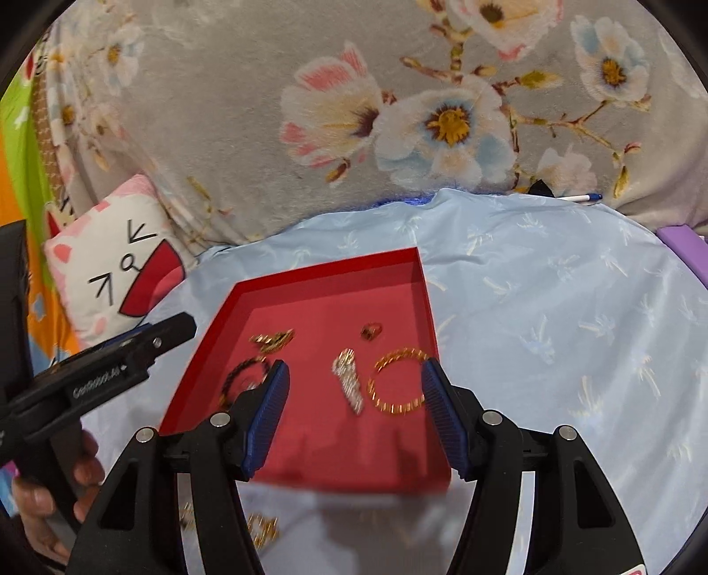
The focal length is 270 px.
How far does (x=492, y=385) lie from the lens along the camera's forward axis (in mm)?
201

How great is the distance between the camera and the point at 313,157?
0.41m

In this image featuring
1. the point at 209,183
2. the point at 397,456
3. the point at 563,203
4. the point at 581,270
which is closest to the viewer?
the point at 397,456

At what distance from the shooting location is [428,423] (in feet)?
0.63

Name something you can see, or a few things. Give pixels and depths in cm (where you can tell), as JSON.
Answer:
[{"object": "red tray", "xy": [328, 266], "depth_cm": 32.4}, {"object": "pen", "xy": [584, 198]}, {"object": "gold bracelet", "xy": [398, 381]}]

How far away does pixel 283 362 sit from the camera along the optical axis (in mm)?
113

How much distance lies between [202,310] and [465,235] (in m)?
0.41

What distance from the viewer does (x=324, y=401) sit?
9.22 inches

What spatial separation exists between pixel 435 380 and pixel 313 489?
0.15 meters

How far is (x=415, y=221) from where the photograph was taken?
36.8cm

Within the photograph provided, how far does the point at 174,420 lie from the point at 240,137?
431mm

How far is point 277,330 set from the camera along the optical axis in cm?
32.5

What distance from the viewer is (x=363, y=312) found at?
1.020ft

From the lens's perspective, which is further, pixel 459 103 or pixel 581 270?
pixel 459 103

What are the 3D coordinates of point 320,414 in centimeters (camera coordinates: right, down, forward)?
(-3.1, 10.2, 22.4)

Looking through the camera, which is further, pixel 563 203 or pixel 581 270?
pixel 563 203

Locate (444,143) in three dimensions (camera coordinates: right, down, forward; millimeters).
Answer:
(135, -234, 353)

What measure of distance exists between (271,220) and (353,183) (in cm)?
18.9
